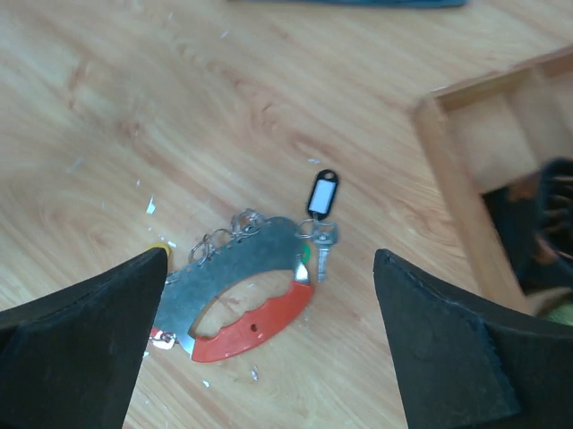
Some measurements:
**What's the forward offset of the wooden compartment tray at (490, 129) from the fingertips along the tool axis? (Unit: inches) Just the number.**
7.0

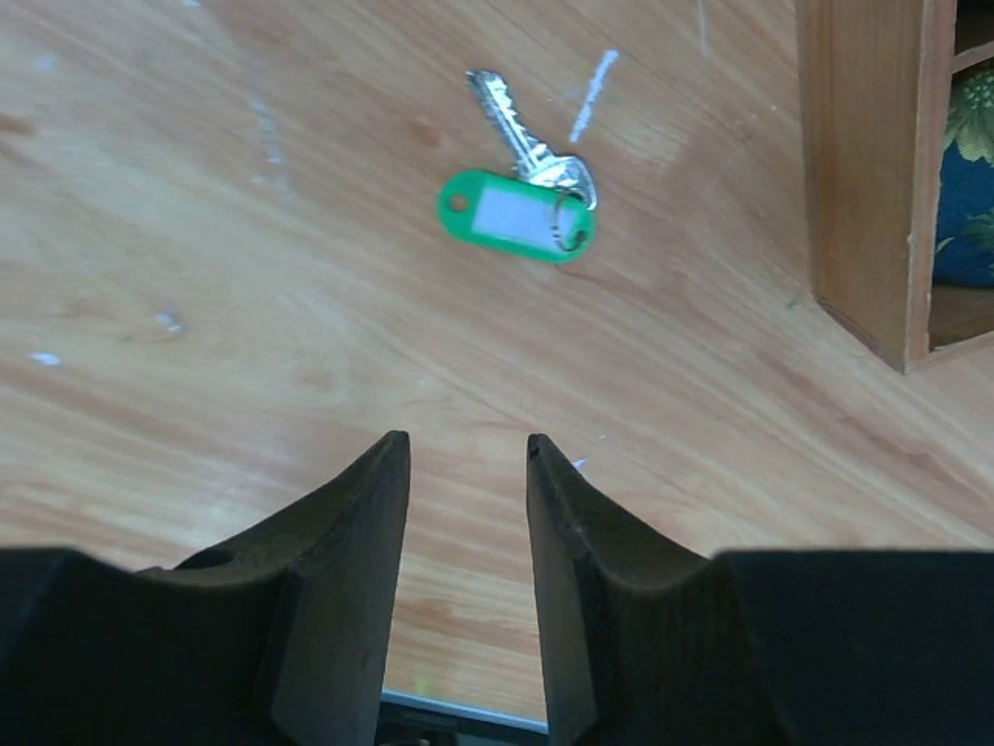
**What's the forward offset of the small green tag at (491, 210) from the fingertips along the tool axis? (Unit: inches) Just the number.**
2.8

